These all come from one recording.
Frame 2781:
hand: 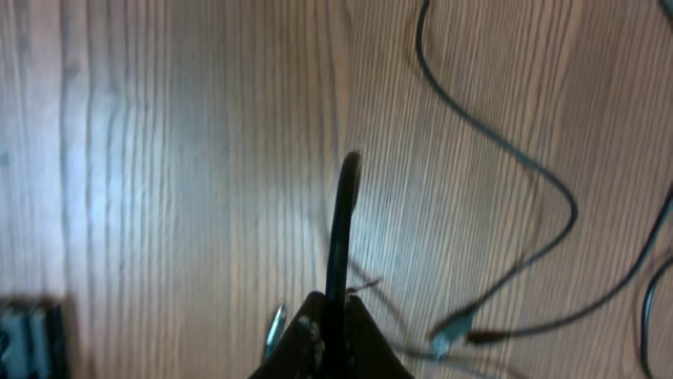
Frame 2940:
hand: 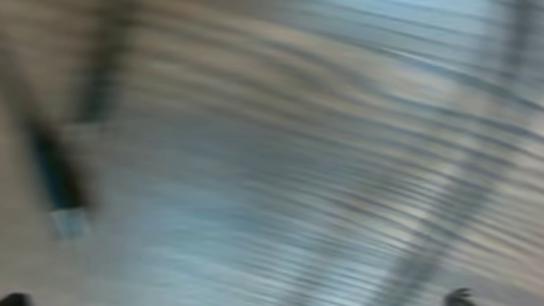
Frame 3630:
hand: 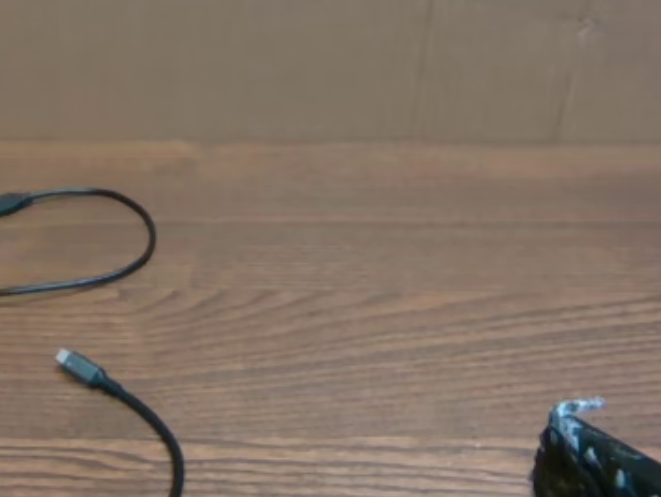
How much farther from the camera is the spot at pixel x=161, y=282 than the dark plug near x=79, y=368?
8.1 centimetres.
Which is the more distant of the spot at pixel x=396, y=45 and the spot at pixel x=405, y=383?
The spot at pixel x=396, y=45.
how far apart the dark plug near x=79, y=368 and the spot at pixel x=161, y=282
9.5 centimetres.
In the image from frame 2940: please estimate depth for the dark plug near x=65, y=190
18.5 centimetres.
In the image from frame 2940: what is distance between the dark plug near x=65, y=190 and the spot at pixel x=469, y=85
15.1 centimetres.
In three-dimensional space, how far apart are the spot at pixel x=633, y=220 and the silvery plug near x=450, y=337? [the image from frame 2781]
18.2 centimetres.
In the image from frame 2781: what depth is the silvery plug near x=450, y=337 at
29.0 centimetres.
